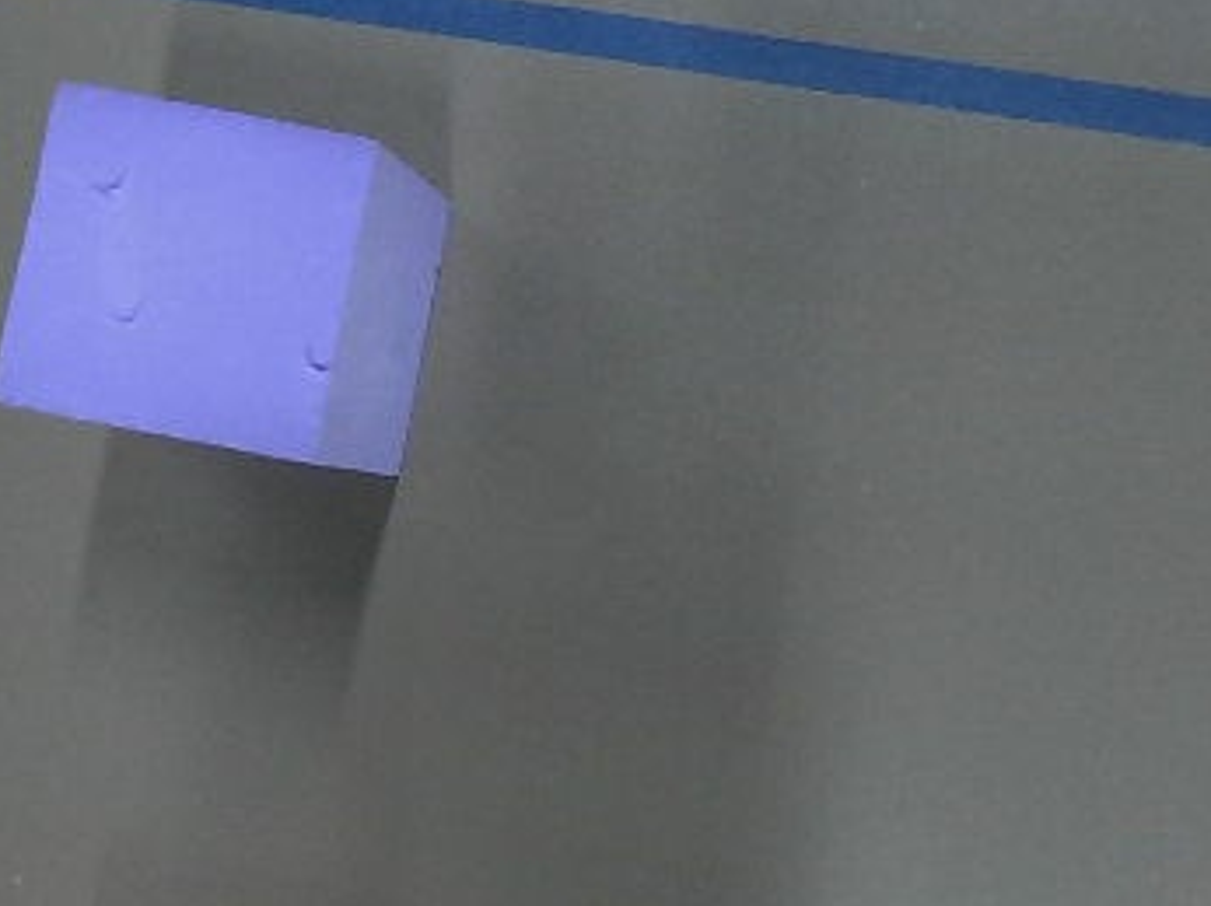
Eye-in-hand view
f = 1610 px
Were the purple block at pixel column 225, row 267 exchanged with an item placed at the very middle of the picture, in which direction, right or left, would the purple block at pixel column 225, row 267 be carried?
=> Right
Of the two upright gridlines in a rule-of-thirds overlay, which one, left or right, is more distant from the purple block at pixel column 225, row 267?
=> Right
